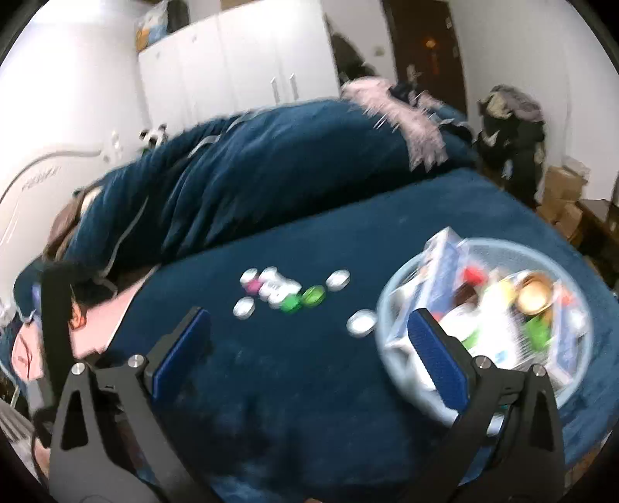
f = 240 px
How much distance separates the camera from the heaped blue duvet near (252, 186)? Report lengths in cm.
55.5 cm

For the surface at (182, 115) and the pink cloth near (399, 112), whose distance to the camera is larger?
the surface at (182, 115)

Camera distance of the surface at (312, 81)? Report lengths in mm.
1410 mm

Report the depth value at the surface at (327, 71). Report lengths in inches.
53.8 in

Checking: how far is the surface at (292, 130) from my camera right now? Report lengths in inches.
22.2 in

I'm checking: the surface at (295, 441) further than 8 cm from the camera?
yes

